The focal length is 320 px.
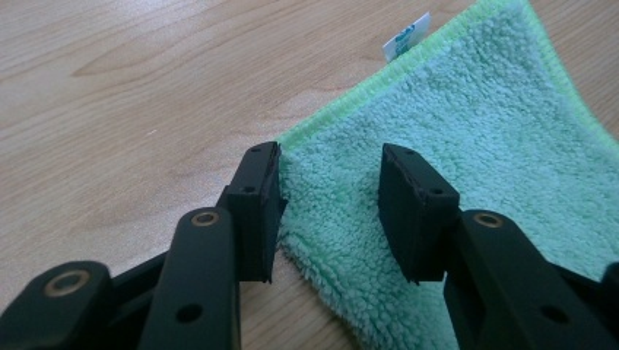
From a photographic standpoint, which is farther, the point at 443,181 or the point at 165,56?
the point at 165,56

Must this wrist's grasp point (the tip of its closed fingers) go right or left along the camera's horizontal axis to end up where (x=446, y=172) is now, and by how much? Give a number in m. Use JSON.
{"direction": "right", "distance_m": 0.037}

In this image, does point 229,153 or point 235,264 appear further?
point 229,153

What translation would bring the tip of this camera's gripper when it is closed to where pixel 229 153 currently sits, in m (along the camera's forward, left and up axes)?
(0.004, 0.039, 0.010)

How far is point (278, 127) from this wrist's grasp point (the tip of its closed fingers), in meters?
0.032

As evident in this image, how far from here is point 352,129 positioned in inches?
4.29

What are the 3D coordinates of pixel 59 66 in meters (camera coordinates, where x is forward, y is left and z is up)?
(0.119, 0.095, 0.041)

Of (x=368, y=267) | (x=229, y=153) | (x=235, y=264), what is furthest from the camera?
(x=229, y=153)

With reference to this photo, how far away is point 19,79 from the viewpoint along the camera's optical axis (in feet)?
0.378

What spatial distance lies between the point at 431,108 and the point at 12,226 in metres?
0.145

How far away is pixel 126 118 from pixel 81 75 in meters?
0.026

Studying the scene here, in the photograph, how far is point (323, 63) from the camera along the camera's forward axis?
0.135m

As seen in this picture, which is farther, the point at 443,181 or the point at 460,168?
the point at 460,168

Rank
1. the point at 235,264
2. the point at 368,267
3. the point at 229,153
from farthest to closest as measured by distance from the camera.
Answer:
the point at 229,153, the point at 368,267, the point at 235,264

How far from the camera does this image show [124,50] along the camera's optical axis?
4.92 inches

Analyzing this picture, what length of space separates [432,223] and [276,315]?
0.188ft

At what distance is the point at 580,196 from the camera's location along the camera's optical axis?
11.2 cm

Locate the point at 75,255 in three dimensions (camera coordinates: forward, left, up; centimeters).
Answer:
(9.8, 7.3, -2.5)

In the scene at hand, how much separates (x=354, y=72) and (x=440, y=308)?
96 millimetres

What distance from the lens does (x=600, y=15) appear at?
0.560ft

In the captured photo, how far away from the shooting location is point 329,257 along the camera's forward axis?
0.308 feet

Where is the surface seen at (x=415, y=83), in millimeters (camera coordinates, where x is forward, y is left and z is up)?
(119, -40, 34)

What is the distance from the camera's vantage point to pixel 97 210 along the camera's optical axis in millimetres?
103

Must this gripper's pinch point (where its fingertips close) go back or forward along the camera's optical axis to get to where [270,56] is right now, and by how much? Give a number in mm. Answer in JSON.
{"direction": "forward", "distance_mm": 22}

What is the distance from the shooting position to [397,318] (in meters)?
0.090
